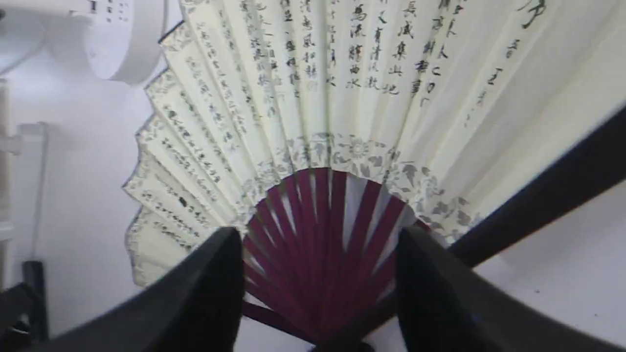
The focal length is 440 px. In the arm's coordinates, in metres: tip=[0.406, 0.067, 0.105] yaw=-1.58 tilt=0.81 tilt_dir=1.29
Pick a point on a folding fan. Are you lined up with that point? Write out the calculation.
Folding fan: pixel (353, 121)
Where the gripper would land, going straight down: (475, 201)
Error right in the image ≈ -0.071 m
Error up in the image ≈ 0.028 m
Image right, in the arm's axes = (cos(yaw), sin(yaw)) = (cos(-1.58), sin(-1.58)) = (-0.009, -1.000)
Image up, in the arm's axes = (-sin(yaw), cos(yaw)) = (1.000, -0.009)
Move = error right × image right + error up × image up = -0.071 × (-0.009, -1.000) + 0.028 × (1.000, -0.009) = (0.029, 0.071) m
New position = tip + move = (0.406, 0.067) + (0.029, 0.071) = (0.435, 0.138) m
Length of the move = √(0.029² + 0.071²) = 0.077 m
Lined up (within 0.02 m)? 0.077 ≥ 0.02, so no
